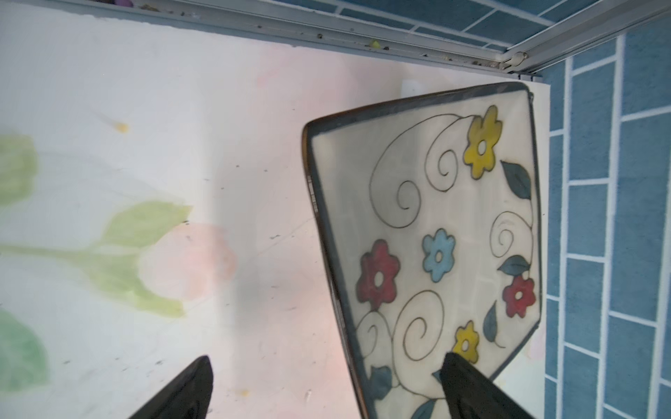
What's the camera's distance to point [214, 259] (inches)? Approximately 5.4 inches.
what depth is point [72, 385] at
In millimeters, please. Estimated at 112 millimeters.
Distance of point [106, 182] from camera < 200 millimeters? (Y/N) Y.
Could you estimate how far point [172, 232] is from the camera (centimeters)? Estimated at 12.6 centimeters.
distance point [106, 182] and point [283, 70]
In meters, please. It comes to 0.112 meters.
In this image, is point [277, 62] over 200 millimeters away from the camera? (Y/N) N.
